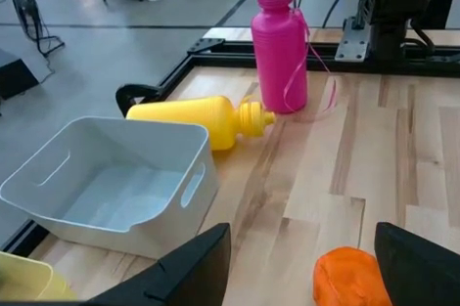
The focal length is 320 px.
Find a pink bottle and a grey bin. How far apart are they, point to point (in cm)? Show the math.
Pink bottle: at (278, 24), depth ≈ 39.8 cm
Grey bin: at (115, 186), depth ≈ 41.5 cm
Gap across the image ≈ 29.6 cm
Depth gap = 41.5 - 39.8 = 1.7 cm
Distance = √(gap across the image² + depth gap²) = √(29.6² + 1.7²) = 29.6 cm
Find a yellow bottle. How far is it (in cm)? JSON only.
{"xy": [210, 112], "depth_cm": 40.7}
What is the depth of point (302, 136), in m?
0.450
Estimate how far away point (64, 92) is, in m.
2.493
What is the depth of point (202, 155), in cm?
33.6
